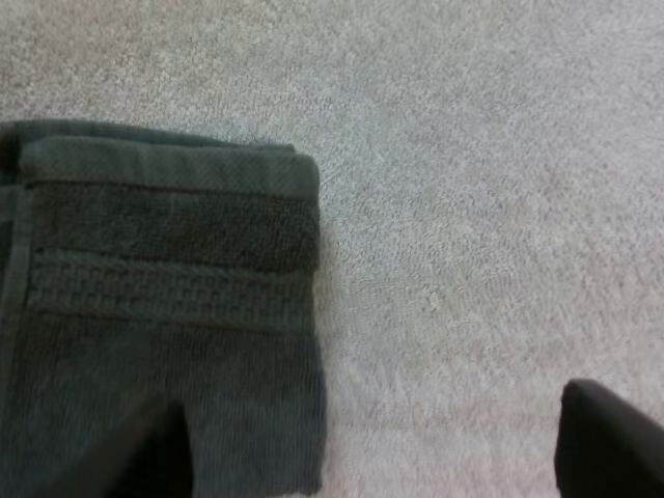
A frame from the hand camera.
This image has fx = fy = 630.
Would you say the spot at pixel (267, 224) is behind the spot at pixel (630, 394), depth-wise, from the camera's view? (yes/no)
no
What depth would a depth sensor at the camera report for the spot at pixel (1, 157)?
25.3 centimeters
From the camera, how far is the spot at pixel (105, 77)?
27.0 centimeters
